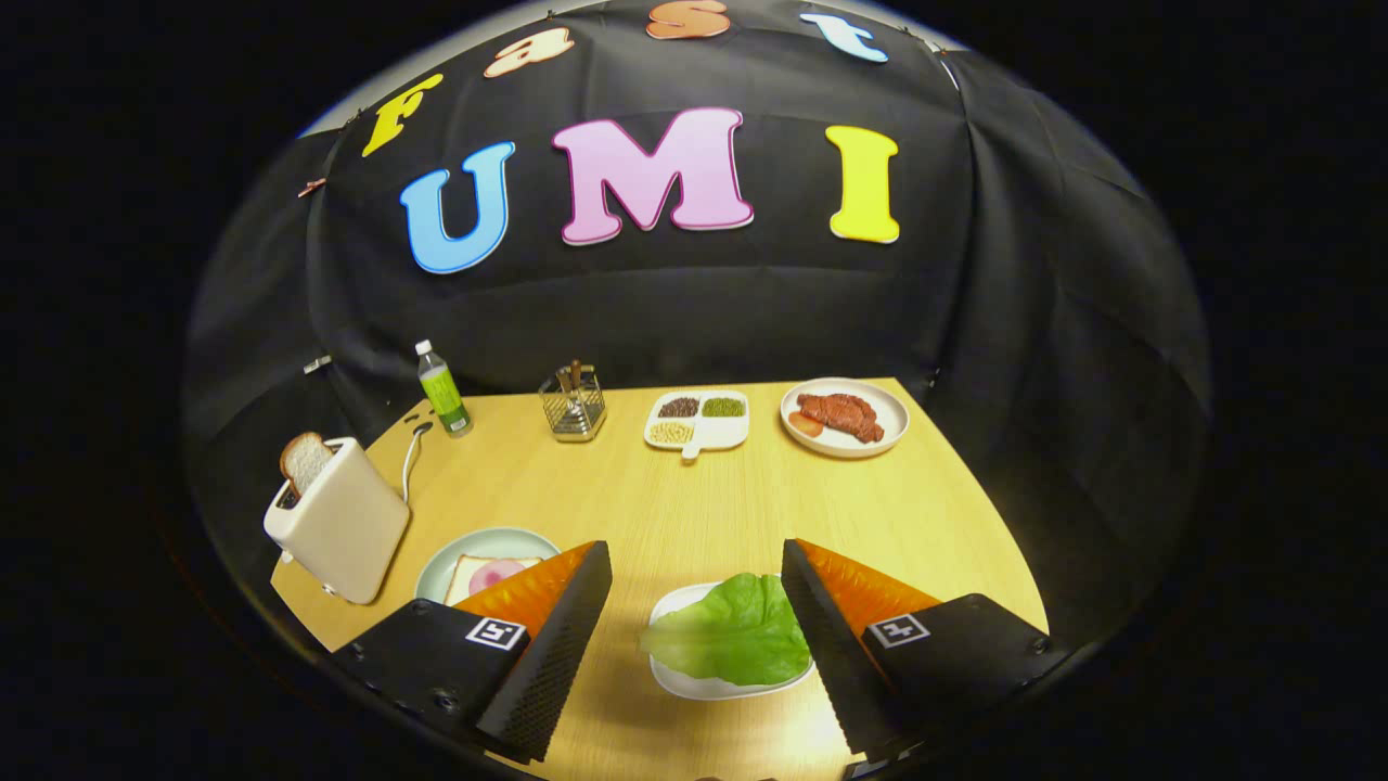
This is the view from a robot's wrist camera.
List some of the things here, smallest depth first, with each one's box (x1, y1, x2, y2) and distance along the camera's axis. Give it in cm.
- green lettuce leaf: [640, 573, 810, 686]; 22.5 cm
- white plate: [415, 527, 560, 603]; 24.9 cm
- pink ham slice: [468, 559, 525, 596]; 27.9 cm
- bread slice: [442, 554, 541, 606]; 28.4 cm
- purple letter M: [553, 107, 753, 245]; 47.8 cm
- cooked meat: [797, 394, 884, 443]; 49.3 cm
- white plate: [780, 377, 910, 458]; 49.7 cm
- green plastic bottle: [416, 340, 472, 438]; 51.2 cm
- white divided dish: [644, 388, 750, 460]; 51.4 cm
- metal wire basket: [538, 361, 606, 441]; 51.7 cm

